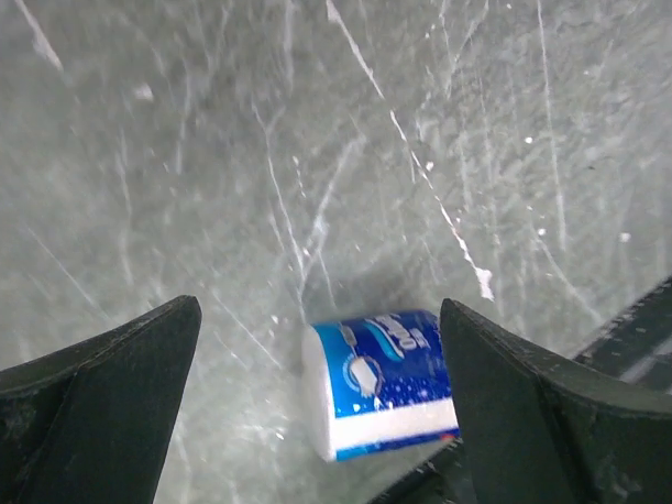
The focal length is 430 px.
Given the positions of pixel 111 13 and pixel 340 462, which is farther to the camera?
pixel 340 462

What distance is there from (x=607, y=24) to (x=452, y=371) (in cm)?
48.7

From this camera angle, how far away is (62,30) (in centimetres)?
33.9

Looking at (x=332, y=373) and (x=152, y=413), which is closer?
(x=152, y=413)

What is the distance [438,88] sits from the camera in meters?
0.41

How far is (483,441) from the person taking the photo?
0.10 m

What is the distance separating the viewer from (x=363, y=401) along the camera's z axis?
11.97 inches

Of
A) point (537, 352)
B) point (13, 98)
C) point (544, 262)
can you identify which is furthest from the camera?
point (544, 262)

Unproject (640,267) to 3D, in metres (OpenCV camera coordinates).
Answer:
(0.342, 0.018, 0.479)

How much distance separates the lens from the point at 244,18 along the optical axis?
1.211ft

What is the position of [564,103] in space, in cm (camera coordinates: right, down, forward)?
(23.6, -15.3, 44.3)

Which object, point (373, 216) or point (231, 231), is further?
point (373, 216)

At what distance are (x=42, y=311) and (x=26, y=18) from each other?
0.23 metres

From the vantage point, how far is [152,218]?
14.32 inches

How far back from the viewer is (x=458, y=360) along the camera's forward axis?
123mm

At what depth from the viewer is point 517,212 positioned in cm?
44.0

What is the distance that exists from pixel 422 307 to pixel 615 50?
0.34 metres

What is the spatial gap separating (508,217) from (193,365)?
33.7 cm

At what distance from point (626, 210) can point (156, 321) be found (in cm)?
51.4

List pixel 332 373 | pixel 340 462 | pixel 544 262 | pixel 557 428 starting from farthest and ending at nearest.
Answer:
1. pixel 544 262
2. pixel 340 462
3. pixel 332 373
4. pixel 557 428

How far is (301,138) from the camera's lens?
1.269ft

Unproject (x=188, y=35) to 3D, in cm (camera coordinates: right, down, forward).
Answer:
(-12.4, -18.1, 36.0)

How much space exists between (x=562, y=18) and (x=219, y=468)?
554 millimetres
